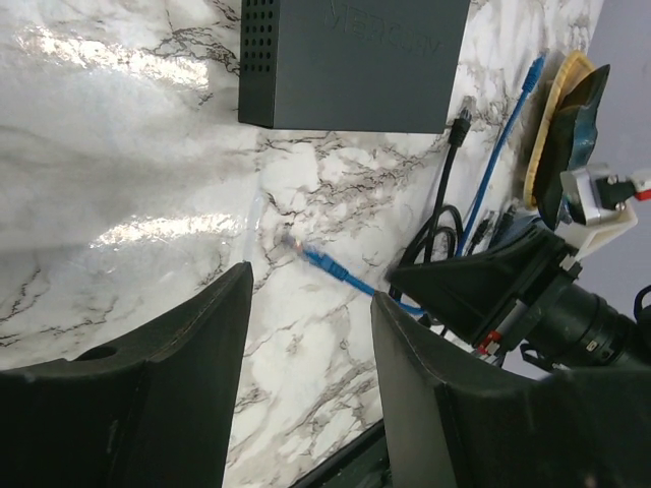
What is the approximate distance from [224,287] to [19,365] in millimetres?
89

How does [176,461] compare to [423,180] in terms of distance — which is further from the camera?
[423,180]

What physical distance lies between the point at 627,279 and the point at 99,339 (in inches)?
28.43

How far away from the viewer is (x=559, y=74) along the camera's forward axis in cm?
45.1

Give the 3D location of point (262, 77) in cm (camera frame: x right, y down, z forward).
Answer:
(-2.7, -7.2, 16.7)

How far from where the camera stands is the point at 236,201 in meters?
0.198

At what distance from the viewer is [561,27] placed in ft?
1.541

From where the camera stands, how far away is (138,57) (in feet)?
0.477

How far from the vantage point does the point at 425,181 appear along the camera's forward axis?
33.6 centimetres

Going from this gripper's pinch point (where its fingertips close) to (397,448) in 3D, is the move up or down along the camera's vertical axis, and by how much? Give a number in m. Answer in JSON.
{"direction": "down", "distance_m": 0.028}

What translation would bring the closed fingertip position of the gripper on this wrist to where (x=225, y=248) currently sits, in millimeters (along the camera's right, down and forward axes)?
(-46, -19, 53)

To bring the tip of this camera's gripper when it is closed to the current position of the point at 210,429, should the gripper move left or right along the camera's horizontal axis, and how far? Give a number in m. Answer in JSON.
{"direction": "left", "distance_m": 0.021}

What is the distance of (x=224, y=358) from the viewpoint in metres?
0.107

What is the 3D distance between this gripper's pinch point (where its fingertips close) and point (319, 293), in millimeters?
125

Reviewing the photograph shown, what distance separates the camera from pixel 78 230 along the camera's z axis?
149mm

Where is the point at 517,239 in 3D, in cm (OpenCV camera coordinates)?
(14.5, -0.7, 30.4)

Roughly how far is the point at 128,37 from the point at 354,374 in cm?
29.6

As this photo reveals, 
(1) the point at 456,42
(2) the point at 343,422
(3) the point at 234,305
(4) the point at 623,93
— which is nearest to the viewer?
(3) the point at 234,305

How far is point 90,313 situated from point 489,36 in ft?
1.197

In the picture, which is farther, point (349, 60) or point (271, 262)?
point (271, 262)

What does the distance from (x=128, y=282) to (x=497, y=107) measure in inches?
15.00

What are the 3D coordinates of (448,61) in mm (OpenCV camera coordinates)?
(77, -121, 255)

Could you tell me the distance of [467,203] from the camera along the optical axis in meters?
0.418

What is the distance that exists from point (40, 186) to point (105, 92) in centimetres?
4.0

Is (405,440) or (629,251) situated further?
(629,251)

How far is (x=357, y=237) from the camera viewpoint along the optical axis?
11.29 inches

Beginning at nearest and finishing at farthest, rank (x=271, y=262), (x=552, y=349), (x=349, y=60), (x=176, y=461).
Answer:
(x=176, y=461) < (x=349, y=60) < (x=271, y=262) < (x=552, y=349)
